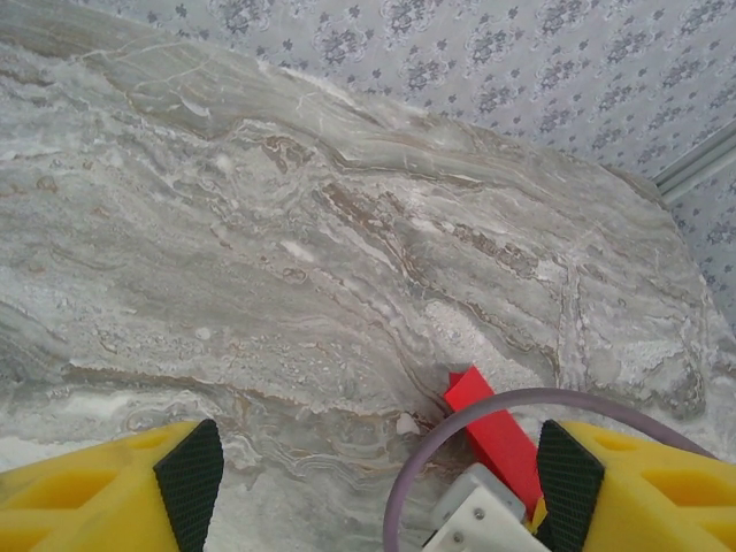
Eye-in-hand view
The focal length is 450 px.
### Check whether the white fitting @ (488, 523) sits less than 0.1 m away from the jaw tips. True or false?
false

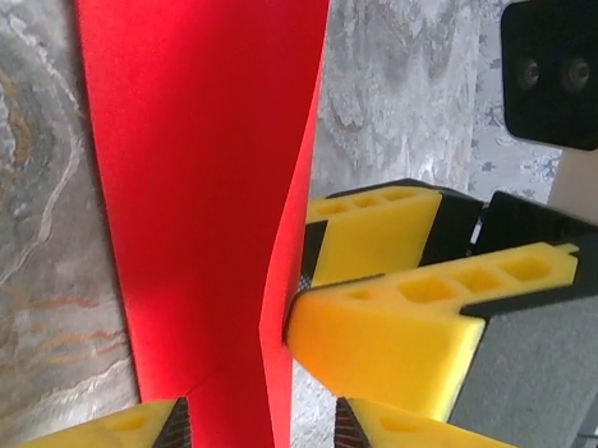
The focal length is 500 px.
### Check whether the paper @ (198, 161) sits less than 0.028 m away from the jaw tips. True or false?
false

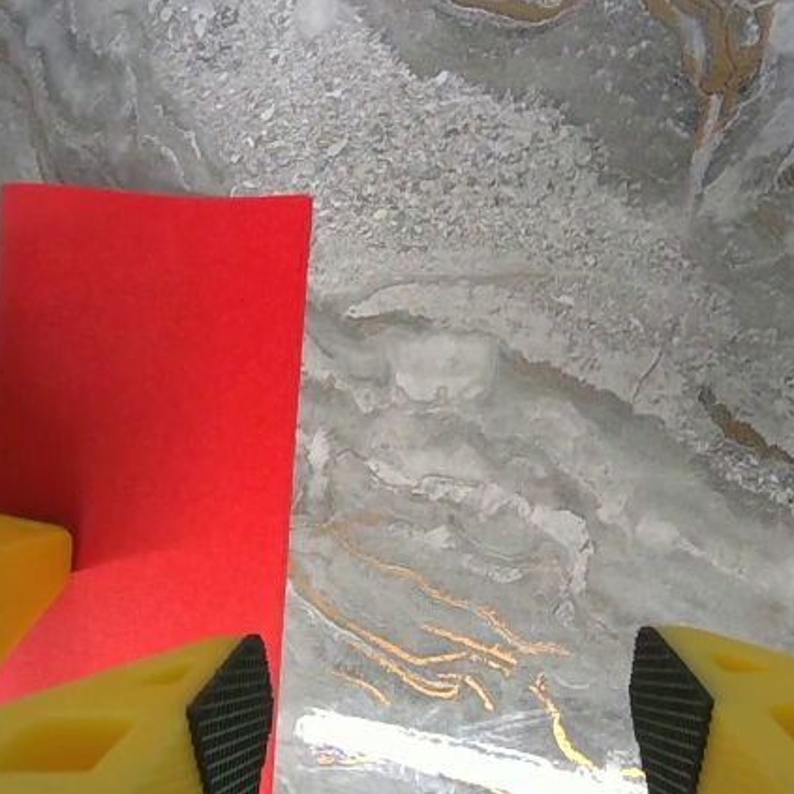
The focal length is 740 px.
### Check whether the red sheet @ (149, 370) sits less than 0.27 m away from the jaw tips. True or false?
true

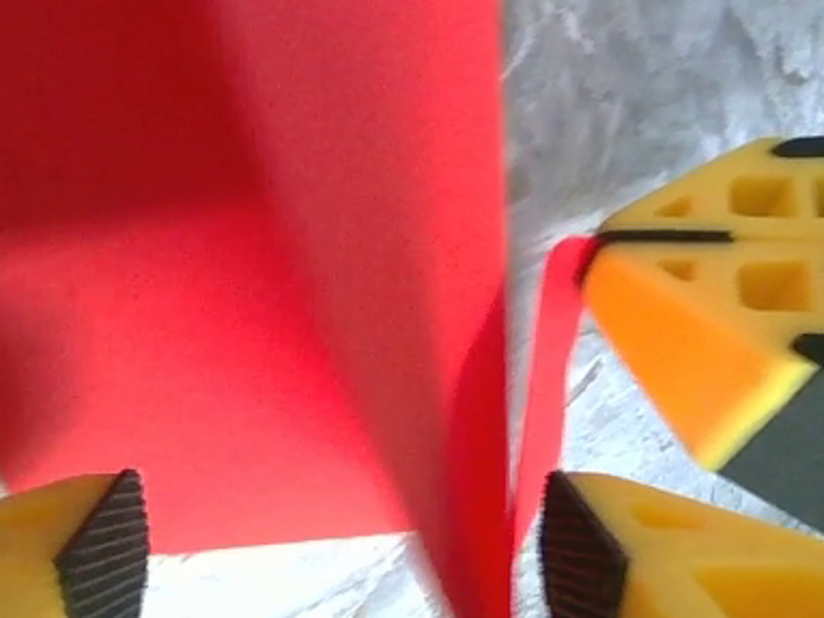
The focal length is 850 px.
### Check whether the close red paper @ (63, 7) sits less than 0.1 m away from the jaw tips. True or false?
true

